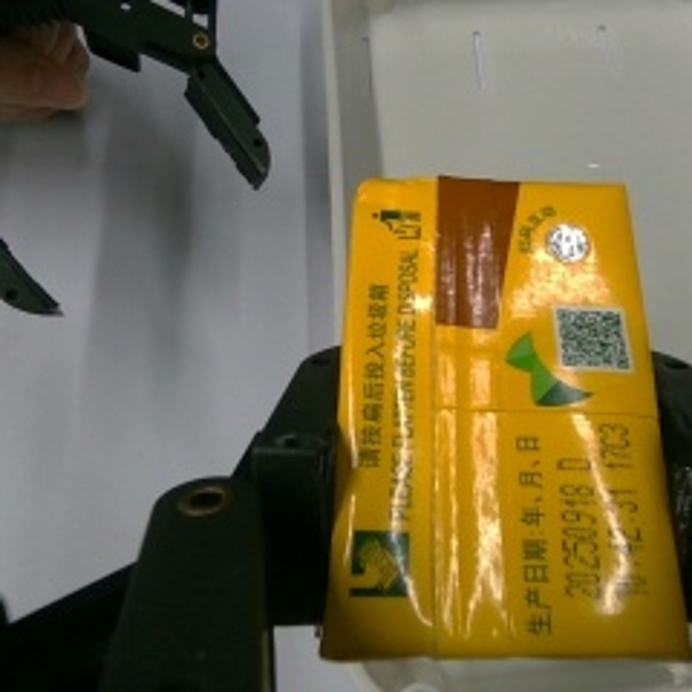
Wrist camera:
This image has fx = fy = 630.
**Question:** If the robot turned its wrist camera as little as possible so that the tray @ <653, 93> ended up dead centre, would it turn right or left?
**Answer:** right

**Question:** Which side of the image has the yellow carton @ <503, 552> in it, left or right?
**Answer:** right

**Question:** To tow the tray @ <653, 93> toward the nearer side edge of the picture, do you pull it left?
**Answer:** no

